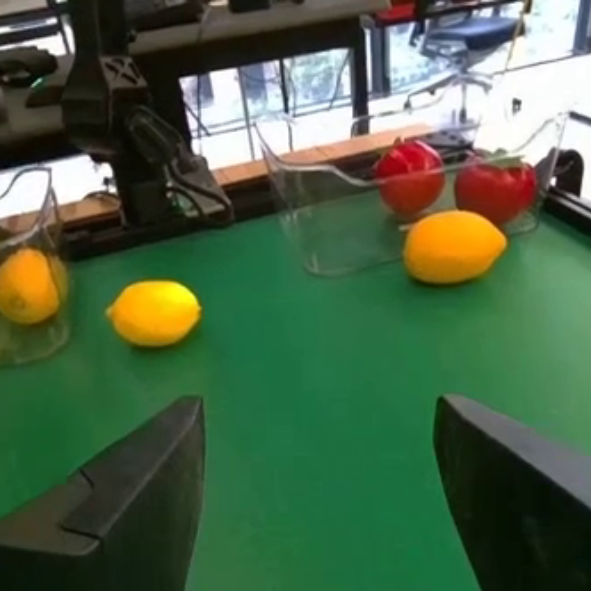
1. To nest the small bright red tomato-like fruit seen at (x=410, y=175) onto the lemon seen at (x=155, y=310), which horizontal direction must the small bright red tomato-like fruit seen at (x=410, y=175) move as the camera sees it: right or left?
left
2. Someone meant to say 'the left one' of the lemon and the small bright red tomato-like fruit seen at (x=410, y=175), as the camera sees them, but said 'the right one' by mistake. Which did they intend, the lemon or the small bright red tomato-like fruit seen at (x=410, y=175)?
the lemon
